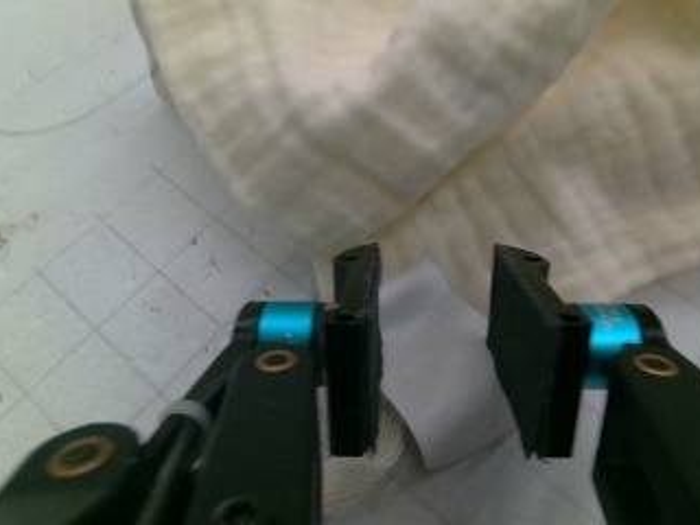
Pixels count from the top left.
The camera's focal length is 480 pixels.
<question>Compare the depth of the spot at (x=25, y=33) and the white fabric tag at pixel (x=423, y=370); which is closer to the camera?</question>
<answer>Of the white fabric tag at pixel (x=423, y=370) and the spot at (x=25, y=33), the one nearer the lens is the white fabric tag at pixel (x=423, y=370).</answer>
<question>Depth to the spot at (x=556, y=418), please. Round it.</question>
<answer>From the viewpoint of this photo, the spot at (x=556, y=418) is 7 centimeters away.</answer>
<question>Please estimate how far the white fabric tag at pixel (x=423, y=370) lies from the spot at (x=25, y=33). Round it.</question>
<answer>As the crow flies, the white fabric tag at pixel (x=423, y=370) to the spot at (x=25, y=33) is 17 centimeters.</answer>
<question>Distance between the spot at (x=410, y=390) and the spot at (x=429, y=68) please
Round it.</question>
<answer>Going straight from the spot at (x=410, y=390) to the spot at (x=429, y=68) covers 6 centimeters.</answer>
